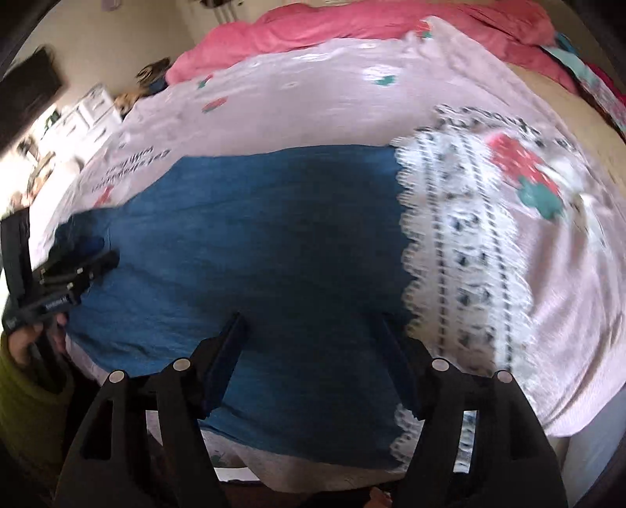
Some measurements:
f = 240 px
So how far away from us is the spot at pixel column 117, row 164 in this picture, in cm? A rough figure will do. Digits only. 35
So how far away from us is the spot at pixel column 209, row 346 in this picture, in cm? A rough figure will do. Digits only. 8
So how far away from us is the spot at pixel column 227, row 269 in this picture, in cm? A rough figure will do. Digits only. 14
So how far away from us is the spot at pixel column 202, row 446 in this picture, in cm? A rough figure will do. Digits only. 4
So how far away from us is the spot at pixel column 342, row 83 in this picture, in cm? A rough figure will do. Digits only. 28
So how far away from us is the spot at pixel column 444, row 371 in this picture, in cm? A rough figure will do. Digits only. 7
